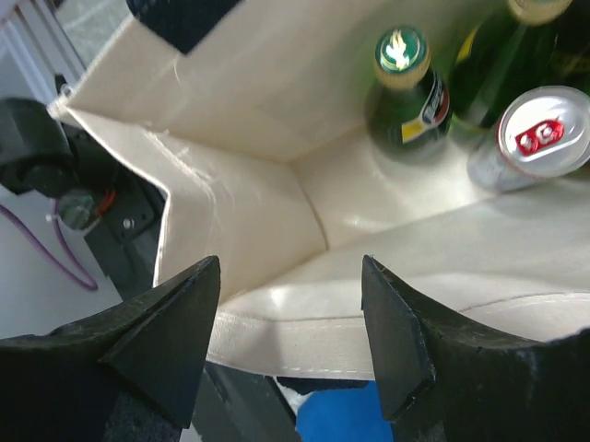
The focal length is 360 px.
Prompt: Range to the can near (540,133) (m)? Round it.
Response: It's about 0.21m away.

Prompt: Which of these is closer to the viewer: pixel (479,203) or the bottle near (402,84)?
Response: That would be the bottle near (402,84).

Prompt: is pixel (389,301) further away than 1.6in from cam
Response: yes

